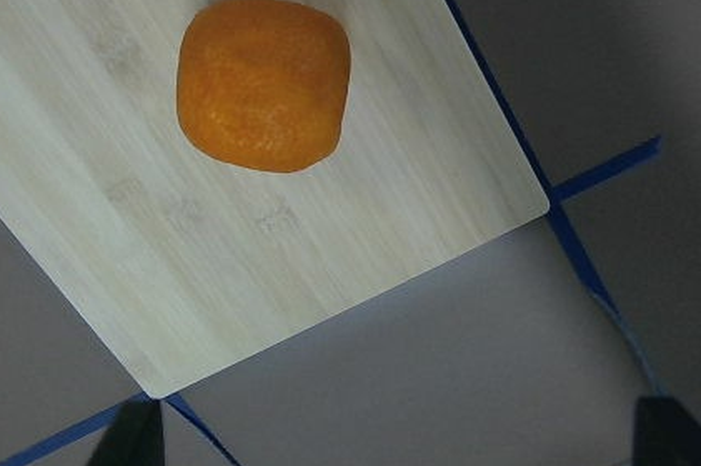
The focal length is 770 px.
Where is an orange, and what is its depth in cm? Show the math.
Location: (263, 72)
Edge pixels: (178, 69), (346, 97)
Span in the image = √((346 − 178)² + (97 − 69)²) = 170 px
Actual span ≈ 6.0 cm
Distance = focal length × actual span ÷ span in the image = 770 × 6.0 ÷ 170 = 27.2 cm
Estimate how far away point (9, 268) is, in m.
0.369
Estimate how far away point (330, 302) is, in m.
0.370
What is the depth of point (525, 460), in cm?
42.6
